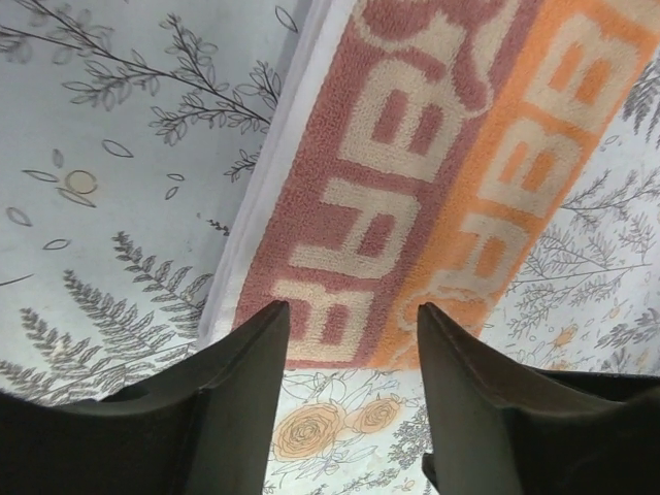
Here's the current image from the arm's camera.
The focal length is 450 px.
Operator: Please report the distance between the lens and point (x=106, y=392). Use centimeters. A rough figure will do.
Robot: Approx. 17 centimeters
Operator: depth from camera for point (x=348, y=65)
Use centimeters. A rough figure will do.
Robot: Approx. 13 centimeters
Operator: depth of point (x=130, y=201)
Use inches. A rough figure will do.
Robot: Approx. 6 inches
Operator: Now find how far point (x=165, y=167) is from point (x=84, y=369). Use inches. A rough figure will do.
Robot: Approx. 3 inches
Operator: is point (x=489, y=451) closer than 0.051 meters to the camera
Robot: No
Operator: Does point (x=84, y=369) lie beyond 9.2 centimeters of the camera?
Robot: Yes
